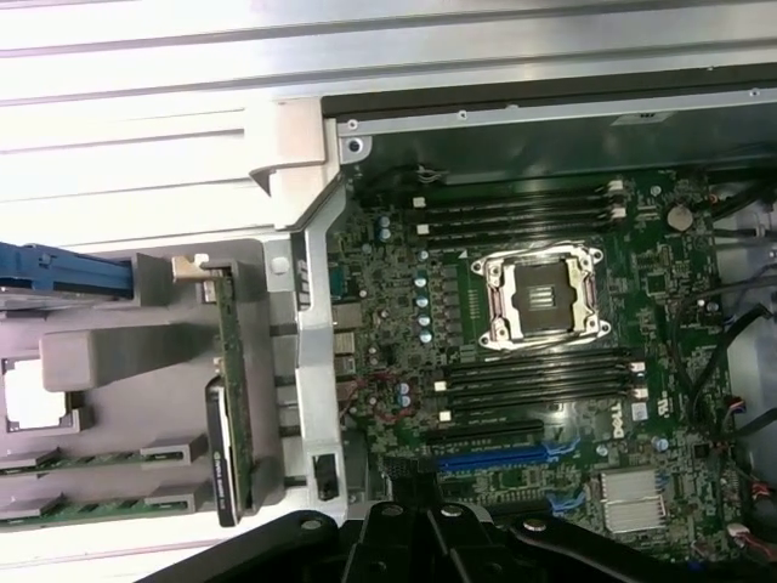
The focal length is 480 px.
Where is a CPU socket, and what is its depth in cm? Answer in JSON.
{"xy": [540, 288], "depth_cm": 36.2}
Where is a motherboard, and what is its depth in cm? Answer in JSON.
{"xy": [503, 310], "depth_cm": 35.7}
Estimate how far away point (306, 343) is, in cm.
21.9
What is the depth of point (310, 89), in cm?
38.4
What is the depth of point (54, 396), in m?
0.351
